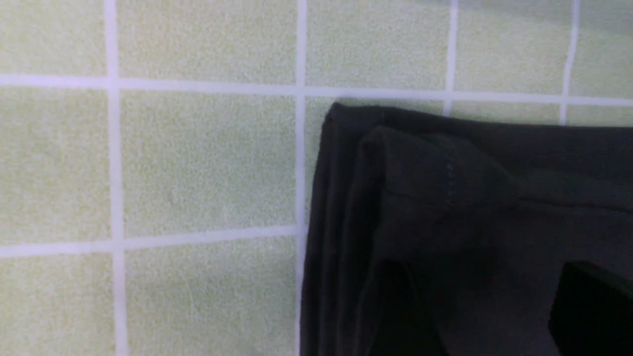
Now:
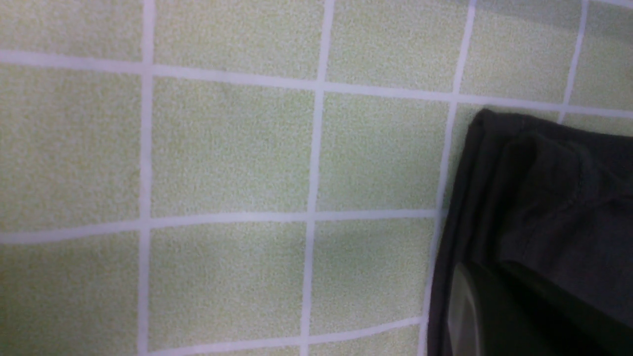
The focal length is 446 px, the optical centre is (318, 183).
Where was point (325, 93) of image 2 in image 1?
[122, 91]
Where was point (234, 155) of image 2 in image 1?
[0, 173]
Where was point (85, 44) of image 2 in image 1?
out of view
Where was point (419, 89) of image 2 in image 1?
[250, 82]
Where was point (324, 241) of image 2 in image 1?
[143, 274]
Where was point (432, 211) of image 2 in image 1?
[292, 228]
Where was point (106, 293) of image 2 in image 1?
out of view
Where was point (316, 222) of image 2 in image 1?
[127, 252]
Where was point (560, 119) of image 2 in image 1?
[446, 110]
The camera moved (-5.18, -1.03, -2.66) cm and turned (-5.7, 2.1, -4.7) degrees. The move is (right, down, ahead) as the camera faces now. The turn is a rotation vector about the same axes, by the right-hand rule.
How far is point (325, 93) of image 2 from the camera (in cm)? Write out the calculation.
Same point in image 1: (122, 91)
Lens distortion: small
Corrected for the turn = (122, 91) rotated by (5.7, -2.1, 4.7) degrees = (107, 24)
Parallax in x = 107 - 325 = -218 px
Pixels from centre = 107 - 318 = -211 px
Depth = (focal length × move right - pixels from centre × move ahead) / parallax = (446 × (-5.18) - (-211) × (-2.66)) / (-218) = (-2310.28 - 561.26) / (-218) = -2871.54 / (-218) = 13.2 cm
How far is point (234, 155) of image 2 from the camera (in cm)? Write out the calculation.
Same point in image 1: (0, 173)
Lens distortion: small
Corrected for the turn = (0, 173) rotated by (5.7, -2.1, 4.7) degrees = (-25, 100)
Parallax in x = -25 - 234 = -259 px
Pixels from centre = -25 - 318 = -343 px
Depth = (focal length × move right - pixels from centre × move ahead) / parallax = (446 × (-5.18) - (-343) × (-2.66)) / (-259) = (-2310.28 - 912.38) / (-259) = -3222.66 / (-259) = 12.4 cm
